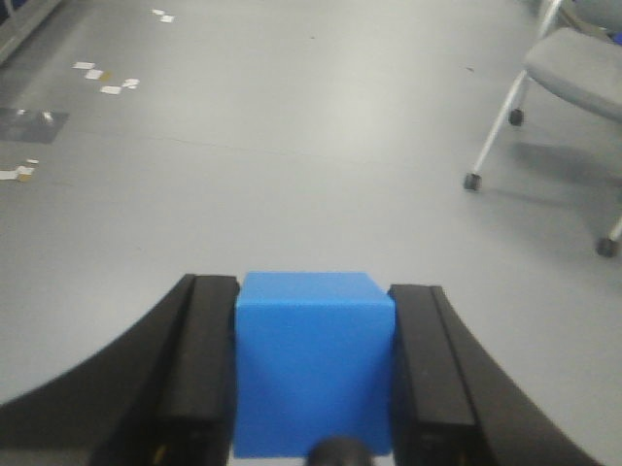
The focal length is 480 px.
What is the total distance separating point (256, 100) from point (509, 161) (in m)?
0.971

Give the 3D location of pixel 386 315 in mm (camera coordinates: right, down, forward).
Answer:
(19, 23, 106)

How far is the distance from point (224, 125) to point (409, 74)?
89.8 centimetres

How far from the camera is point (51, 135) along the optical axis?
1.624 metres

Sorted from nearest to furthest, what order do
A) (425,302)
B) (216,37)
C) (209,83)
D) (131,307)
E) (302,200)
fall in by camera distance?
(425,302), (131,307), (302,200), (209,83), (216,37)

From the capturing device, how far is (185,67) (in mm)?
2030

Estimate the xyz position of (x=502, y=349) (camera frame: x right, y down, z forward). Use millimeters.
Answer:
(499, 335, 1186)

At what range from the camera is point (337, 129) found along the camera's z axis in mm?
1801

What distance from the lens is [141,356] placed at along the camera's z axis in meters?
0.084

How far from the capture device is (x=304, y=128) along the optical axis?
1.787 metres

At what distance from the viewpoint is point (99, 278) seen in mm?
1220

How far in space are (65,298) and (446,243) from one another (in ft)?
3.406

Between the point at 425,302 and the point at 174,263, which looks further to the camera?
the point at 174,263

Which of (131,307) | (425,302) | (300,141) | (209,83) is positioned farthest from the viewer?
(209,83)

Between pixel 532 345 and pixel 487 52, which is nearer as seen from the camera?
pixel 532 345

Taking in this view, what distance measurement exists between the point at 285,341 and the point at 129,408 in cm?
4.2

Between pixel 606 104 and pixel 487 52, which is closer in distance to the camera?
pixel 606 104

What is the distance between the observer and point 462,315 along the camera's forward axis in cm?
127.7

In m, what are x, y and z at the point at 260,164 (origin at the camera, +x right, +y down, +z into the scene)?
(-0.128, -0.160, 1.608)

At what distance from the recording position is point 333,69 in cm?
211.8

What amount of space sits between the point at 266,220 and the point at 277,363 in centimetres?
131.4

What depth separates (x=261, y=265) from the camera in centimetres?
130.1

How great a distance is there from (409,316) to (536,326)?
130.4 cm
